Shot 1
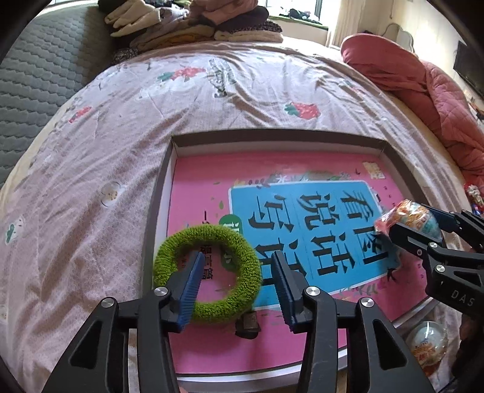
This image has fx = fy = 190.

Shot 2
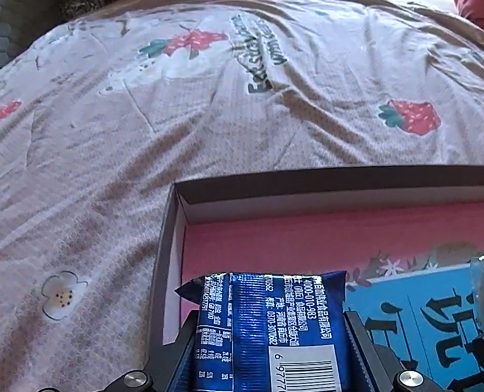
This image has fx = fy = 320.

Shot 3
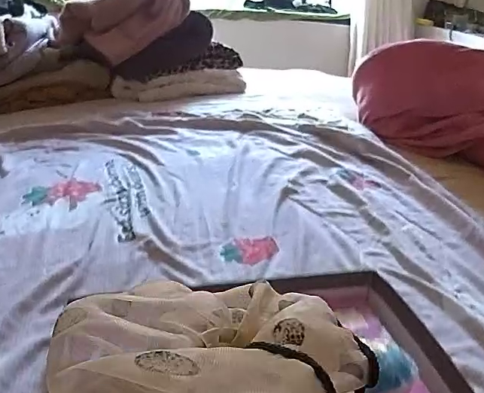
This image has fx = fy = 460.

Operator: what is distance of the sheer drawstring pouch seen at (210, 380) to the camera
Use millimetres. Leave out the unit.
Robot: 74
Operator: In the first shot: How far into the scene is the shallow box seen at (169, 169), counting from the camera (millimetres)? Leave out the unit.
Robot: 181
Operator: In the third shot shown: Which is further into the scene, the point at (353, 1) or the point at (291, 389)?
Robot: point at (353, 1)
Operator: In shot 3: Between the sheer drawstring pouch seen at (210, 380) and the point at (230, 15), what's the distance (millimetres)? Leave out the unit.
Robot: 3031
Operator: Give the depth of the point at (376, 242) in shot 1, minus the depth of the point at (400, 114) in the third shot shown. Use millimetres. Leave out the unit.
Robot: -794
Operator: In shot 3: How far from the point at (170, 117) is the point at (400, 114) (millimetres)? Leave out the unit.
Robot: 483
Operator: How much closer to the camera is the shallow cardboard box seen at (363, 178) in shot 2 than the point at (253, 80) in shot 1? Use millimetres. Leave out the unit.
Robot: 150
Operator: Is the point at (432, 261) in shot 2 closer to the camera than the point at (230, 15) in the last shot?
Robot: yes
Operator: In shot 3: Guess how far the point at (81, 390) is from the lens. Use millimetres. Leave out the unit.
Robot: 71
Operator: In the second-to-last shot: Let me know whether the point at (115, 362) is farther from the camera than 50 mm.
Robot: yes
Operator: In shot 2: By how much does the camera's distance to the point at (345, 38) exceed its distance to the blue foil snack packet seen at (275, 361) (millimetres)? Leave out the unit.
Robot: 297
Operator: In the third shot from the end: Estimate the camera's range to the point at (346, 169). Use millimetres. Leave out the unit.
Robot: 203
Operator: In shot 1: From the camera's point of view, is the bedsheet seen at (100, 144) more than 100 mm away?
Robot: yes
